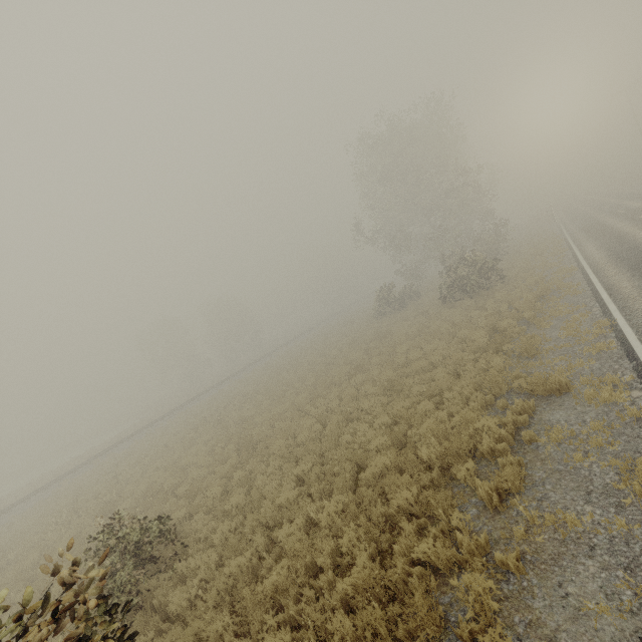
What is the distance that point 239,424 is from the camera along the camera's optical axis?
1872 centimetres

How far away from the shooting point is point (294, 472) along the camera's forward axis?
9445 mm

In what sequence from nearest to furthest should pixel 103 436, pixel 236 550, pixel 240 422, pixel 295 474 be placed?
1. pixel 236 550
2. pixel 295 474
3. pixel 240 422
4. pixel 103 436

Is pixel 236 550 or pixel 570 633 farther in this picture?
pixel 236 550

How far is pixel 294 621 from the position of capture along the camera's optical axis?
547 cm

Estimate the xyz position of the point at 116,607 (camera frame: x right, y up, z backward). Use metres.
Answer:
(-2.59, -3.63, -4.07)

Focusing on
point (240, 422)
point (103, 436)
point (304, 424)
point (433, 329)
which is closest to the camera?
point (304, 424)

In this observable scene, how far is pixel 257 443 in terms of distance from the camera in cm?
1459

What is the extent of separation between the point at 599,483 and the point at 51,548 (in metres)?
17.9

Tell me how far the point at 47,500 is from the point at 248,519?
23.1 meters

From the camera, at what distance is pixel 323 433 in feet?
39.0

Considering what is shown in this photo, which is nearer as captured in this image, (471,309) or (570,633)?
(570,633)

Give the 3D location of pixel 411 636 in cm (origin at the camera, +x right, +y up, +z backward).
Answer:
(124, -432, -439)

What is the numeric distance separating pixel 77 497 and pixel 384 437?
20391mm

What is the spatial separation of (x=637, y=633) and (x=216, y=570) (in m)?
7.70

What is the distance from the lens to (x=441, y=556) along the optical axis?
488 centimetres

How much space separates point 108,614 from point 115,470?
20.7 m

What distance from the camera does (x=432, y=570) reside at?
5152 mm

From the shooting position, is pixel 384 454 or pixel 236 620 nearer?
pixel 236 620

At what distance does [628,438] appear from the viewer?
566cm

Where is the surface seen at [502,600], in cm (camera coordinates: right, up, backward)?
(238, -368, -423)
